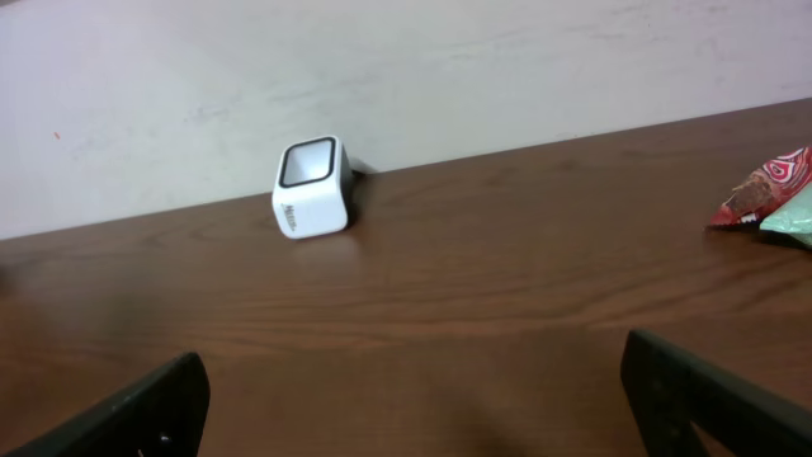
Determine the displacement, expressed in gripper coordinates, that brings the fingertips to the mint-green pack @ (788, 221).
right 11.1 in, down 2.0 in, forward 8.1 in

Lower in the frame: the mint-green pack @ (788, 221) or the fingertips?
the fingertips

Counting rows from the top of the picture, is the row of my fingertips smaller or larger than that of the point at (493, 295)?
larger

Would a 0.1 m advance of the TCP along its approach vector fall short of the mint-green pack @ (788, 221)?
yep

